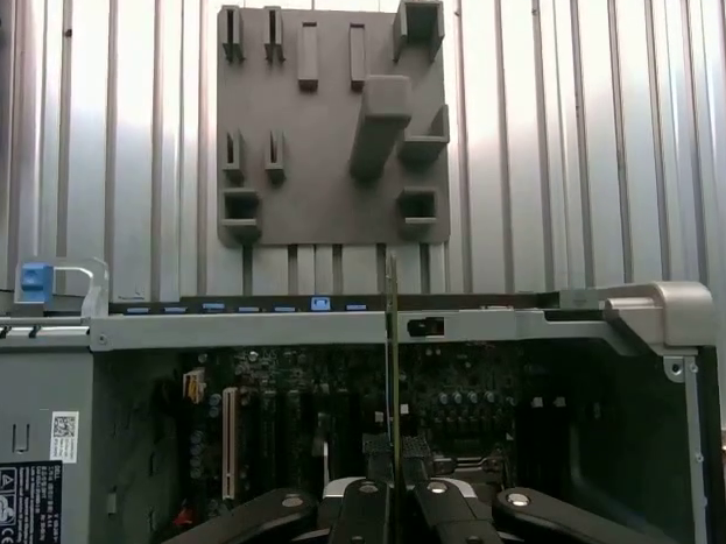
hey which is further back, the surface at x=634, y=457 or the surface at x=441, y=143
The surface at x=441, y=143.
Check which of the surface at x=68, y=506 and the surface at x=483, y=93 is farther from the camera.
The surface at x=483, y=93.
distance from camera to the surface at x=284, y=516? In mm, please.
101mm.
